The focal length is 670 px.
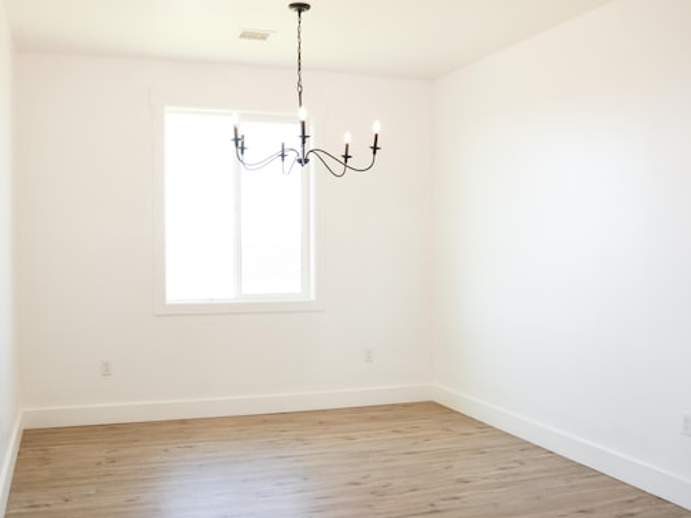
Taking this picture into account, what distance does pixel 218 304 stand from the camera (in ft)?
17.6

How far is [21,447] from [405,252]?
11.0 ft

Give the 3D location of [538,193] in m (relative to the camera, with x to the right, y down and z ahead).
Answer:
(1.32, -0.45, 4.70)

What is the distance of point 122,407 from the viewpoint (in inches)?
202

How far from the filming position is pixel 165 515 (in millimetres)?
3370

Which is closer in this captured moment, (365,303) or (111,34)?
(111,34)

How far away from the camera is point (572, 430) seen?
14.4 feet

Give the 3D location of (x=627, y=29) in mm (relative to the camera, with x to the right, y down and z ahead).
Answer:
(1618, -1321, 3945)

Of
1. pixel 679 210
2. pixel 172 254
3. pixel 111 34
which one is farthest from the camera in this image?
pixel 172 254

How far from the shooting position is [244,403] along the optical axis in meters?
5.42

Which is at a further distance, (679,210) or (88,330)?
(88,330)

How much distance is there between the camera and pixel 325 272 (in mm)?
5682

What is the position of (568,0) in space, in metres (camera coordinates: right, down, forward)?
(1.30, -1.51, 4.00)

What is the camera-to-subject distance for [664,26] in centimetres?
371

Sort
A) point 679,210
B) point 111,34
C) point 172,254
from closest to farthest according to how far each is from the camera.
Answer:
point 679,210 → point 111,34 → point 172,254

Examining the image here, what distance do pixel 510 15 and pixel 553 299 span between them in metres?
1.85

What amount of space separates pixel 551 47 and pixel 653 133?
1.10m

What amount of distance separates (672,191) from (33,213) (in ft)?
14.0

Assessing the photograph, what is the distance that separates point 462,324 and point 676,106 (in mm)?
2496

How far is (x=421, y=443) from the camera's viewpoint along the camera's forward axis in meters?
4.71

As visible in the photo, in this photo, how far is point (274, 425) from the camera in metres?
5.11

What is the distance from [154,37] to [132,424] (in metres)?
2.87

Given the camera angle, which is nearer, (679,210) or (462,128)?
(679,210)
